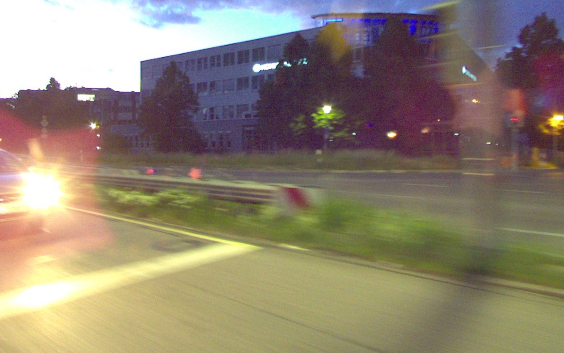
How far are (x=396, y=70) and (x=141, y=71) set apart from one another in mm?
48420

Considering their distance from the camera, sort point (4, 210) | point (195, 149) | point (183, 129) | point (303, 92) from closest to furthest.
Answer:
point (4, 210) < point (303, 92) < point (195, 149) < point (183, 129)

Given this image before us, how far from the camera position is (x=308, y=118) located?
34.1 metres

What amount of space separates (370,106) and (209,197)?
27103mm

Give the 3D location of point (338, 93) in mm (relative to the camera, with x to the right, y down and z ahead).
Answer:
(4931, -7039, 37556)

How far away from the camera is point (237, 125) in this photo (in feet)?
171

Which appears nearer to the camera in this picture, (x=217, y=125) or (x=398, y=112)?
(x=398, y=112)

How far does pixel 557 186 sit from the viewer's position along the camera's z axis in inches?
613

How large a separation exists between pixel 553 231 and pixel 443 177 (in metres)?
11.8

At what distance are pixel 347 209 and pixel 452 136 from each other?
43.2 m

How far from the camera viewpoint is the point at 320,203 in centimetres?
766

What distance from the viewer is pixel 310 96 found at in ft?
112

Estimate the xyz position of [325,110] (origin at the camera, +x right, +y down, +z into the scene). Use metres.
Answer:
(3.33, -4.96, 32.88)

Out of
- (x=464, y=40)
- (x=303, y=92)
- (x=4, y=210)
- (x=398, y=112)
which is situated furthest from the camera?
(x=303, y=92)

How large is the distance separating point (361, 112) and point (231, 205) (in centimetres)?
2396

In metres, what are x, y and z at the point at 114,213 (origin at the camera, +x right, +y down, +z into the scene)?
(-3.69, 0.79, 9.37)

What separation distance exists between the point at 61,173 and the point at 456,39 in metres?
11.6

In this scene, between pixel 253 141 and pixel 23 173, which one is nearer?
pixel 23 173

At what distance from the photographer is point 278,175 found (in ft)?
70.1

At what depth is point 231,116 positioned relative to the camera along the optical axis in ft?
196

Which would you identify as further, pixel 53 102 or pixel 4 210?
pixel 53 102

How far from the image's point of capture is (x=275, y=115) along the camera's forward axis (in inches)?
1723

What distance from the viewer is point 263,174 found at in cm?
2206
